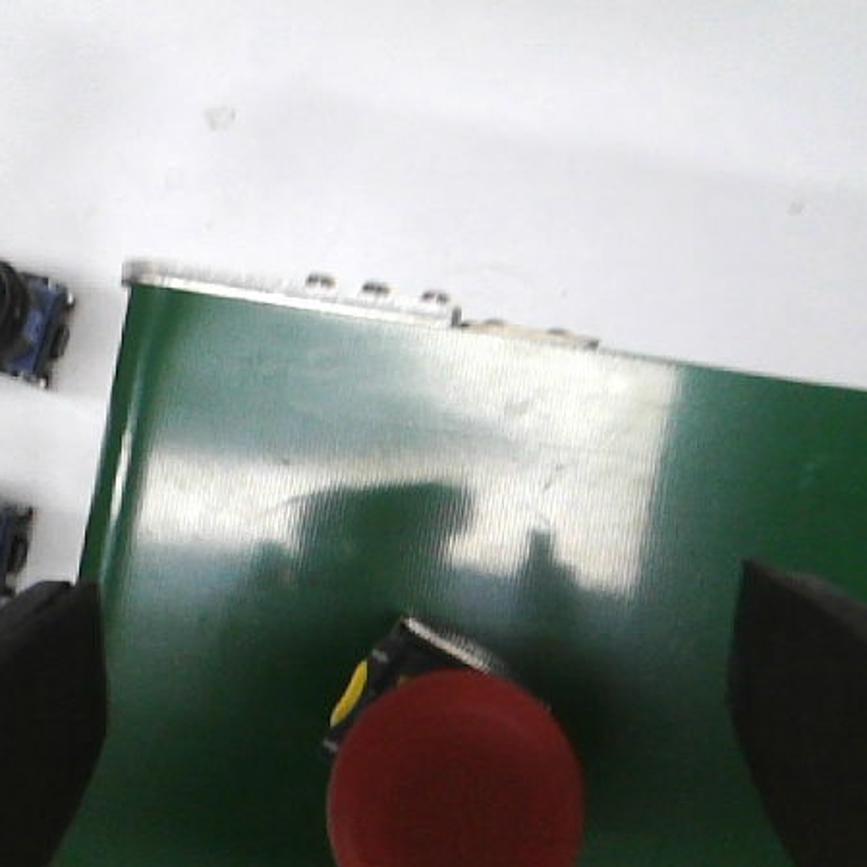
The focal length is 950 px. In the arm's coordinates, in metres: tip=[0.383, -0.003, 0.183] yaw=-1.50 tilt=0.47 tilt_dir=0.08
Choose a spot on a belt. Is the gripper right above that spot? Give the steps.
Belt: at (572, 503)
Spot straight below the gripper: (403, 620)
Error right in the image ≈ 0.038 m
Error up in the image ≈ 0.027 m
Image right, in the arm's axes = (cos(yaw), sin(yaw)) = (cos(-1.50), sin(-1.50)) = (0.071, -0.997)
Image up, in the arm's axes = (-sin(yaw), cos(yaw)) = (0.997, 0.071)
Move = error right × image right + error up × image up = 0.038 × (0.071, -0.997) + 0.027 × (0.997, 0.071) = (0.030, -0.036) m
Target = tip + move = (0.383, -0.003) + (0.030, -0.036) = (0.413, -0.039) m
Length of the move = √(0.030² + (-0.036)²) = 0.047 m
Lined up (within 0.02 m)? 0.047 ≥ 0.02, so no
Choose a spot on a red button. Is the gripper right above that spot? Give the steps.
Red button: at (456, 796)
Spot straight below the gripper: (403, 620)
Error right in the image ≈ 0.008 m
Error up in the image ≈ -0.020 m
Image right, in the arm's axes = (cos(yaw), sin(yaw)) = (cos(-1.50), sin(-1.50)) = (0.071, -0.997)
Image up, in the arm's axes = (-sin(yaw), cos(yaw)) = (0.997, 0.071)
Move = error right × image right + error up × image up = 0.008 × (0.071, -0.997) + (-0.020) × (0.997, 0.071) = (-0.019, -0.009) m
Target = tip + move = (0.383, -0.003) + (-0.019, -0.009) = (0.364, -0.012) m
Length of the move = √((-0.019)² + (-0.009)²) = 0.021 m
Lined up (within 0.02 m)? 0.021 ≥ 0.02, so no
